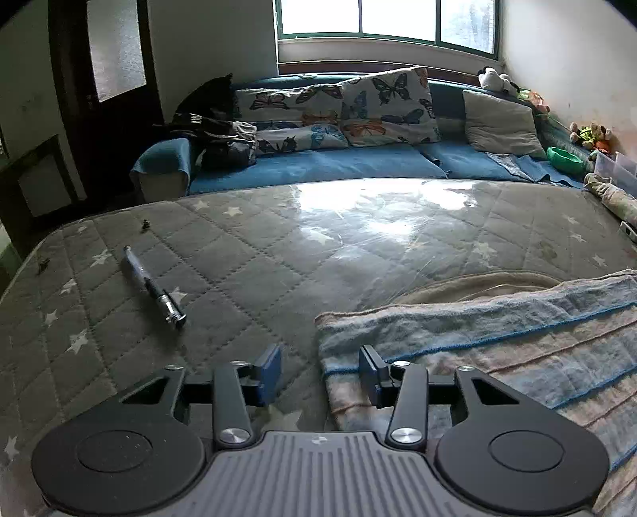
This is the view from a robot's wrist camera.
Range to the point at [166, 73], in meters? Estimated at 1.334 meters.
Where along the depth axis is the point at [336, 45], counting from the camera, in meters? The depth is 1.816 meters.
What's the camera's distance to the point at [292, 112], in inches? Around 55.8 inches.
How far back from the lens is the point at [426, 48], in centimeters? 183.3 centimeters.
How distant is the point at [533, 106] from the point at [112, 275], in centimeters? That's roughly 253.8 centimeters.
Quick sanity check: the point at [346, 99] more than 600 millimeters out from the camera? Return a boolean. True
